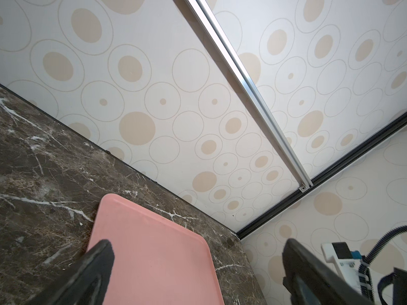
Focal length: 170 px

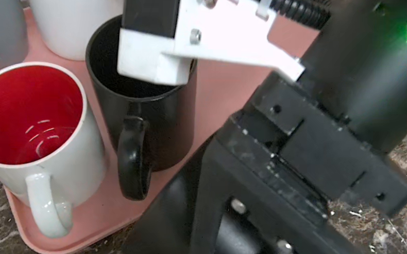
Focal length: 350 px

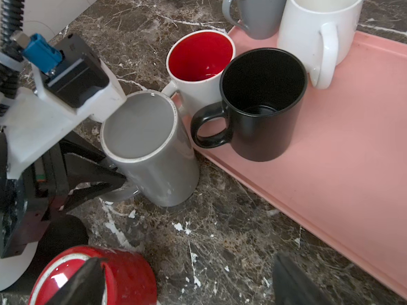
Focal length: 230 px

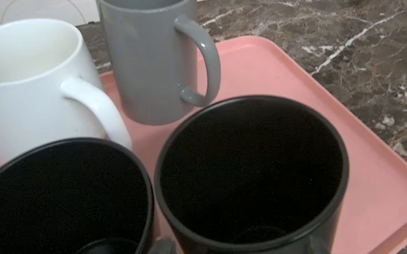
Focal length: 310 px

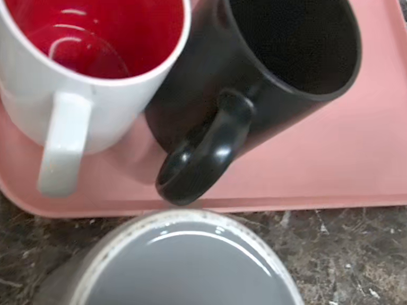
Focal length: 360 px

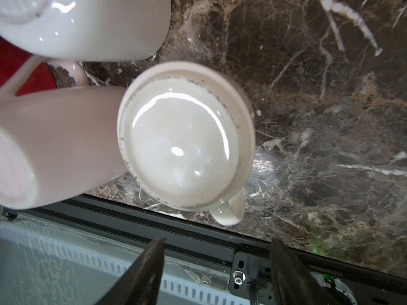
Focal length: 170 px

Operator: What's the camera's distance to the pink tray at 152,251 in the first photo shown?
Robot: 38.6 cm
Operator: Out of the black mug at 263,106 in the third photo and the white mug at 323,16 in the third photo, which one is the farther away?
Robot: the black mug
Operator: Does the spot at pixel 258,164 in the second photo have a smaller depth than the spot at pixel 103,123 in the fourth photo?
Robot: yes
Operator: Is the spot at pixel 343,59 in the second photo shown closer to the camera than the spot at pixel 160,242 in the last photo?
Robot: no
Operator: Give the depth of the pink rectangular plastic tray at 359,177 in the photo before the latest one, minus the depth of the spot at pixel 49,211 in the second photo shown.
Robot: 8.9 cm
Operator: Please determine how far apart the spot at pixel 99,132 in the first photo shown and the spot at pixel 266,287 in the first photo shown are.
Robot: 89.6 cm
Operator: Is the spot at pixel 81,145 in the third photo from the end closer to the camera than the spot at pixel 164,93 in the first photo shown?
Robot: yes
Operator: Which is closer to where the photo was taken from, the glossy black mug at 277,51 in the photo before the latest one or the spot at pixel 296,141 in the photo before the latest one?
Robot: the glossy black mug at 277,51 in the photo before the latest one
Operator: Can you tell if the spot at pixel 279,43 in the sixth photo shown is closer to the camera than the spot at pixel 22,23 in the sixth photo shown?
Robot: no
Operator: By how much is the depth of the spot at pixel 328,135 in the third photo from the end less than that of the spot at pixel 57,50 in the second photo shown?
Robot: 21.8 cm
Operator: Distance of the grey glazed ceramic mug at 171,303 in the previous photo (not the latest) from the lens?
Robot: 9.0 cm
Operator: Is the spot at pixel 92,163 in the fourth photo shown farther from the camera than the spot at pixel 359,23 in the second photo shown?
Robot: yes
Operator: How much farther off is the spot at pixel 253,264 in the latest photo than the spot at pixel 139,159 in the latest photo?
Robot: 9.0 cm
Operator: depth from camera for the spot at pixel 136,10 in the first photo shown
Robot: 37.2 cm
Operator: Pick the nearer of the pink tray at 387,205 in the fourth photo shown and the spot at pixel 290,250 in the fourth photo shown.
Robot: the spot at pixel 290,250 in the fourth photo shown
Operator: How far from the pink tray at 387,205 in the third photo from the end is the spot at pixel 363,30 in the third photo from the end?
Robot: 27.6 cm
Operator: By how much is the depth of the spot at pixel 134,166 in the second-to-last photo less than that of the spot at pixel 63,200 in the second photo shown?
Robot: 4.7 cm
